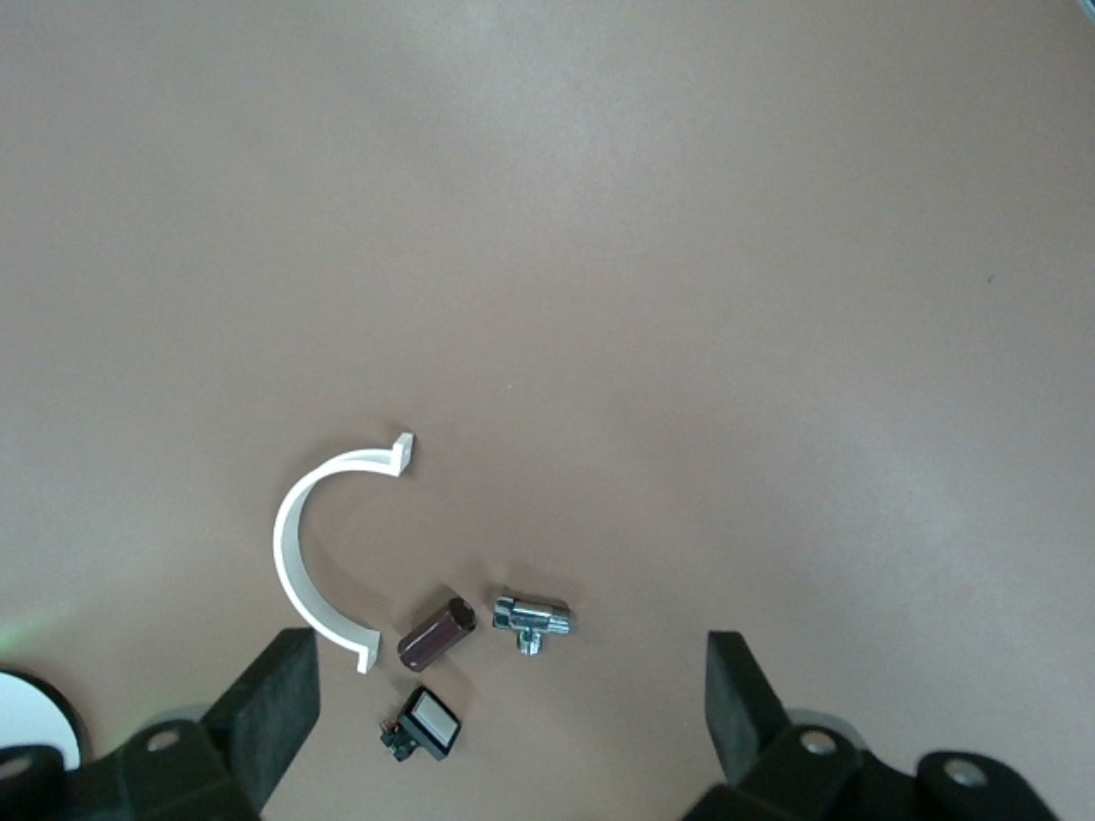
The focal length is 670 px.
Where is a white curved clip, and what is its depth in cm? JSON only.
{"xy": [288, 546], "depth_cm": 52.0}
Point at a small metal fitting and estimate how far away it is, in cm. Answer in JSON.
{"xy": [532, 621], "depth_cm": 50.0}
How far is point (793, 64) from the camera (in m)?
0.404
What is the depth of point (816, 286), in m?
0.433
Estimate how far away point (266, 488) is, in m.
0.526
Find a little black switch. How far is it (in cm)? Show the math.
Pixel: (423, 727)
Edge pixels: (396, 758), (448, 706)
Span in the image = sqrt((448 - 396)^2 + (758 - 706)^2) = 74 px
True span: about 6.2 cm
Distance = focal length * true span / span in the image = 670 * 6.2 / 74 = 56.1 cm
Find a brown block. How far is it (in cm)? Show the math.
Pixel: (437, 631)
Edge pixels: (403, 661), (470, 608)
Span in the image = sqrt((470 - 403)^2 + (661 - 608)^2) = 85 px
True span: about 6.7 cm
Distance = focal length * true span / span in the image = 670 * 6.7 / 85 = 52.8 cm
